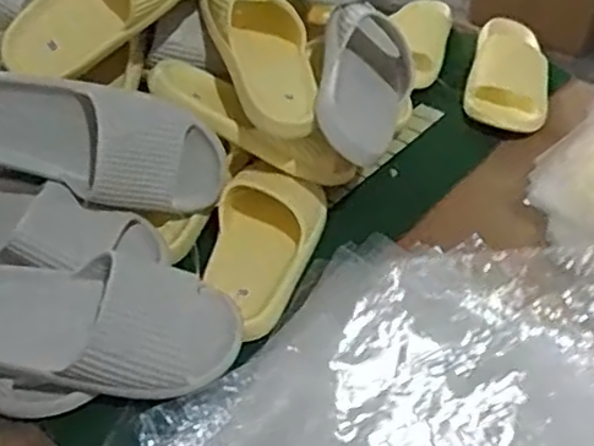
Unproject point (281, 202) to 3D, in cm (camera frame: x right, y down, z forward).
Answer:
(-1.6, -2.0, 71.6)

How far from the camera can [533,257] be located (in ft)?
1.794

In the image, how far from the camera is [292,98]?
708 mm

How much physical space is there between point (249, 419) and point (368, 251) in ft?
0.721

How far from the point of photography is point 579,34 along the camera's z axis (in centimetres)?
223.5

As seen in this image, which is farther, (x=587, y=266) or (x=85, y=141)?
(x=85, y=141)

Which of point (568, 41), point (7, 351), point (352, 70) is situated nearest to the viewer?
point (7, 351)

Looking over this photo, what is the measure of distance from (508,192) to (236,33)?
1.136 feet

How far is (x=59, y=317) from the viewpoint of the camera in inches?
22.33

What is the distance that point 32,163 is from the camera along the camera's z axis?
665mm

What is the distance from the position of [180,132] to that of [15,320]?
0.232 m

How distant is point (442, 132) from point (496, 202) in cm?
14.6

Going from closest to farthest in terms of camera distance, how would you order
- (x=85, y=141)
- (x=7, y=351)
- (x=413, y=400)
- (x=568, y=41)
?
(x=413, y=400) < (x=7, y=351) < (x=85, y=141) < (x=568, y=41)

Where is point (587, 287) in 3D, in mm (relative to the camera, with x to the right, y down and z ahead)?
(205, 45, 510)

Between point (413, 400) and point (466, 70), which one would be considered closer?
point (413, 400)

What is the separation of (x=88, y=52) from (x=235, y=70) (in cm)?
14.8

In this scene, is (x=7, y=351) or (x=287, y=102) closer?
(x=7, y=351)

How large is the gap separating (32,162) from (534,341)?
47.0cm

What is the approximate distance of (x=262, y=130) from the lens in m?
0.719

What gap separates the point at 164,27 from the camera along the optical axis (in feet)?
2.407

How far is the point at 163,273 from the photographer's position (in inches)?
23.54

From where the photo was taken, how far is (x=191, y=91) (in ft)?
2.389

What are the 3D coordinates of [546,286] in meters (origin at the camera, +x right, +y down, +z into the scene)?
(0.183, 0.046, 0.529)
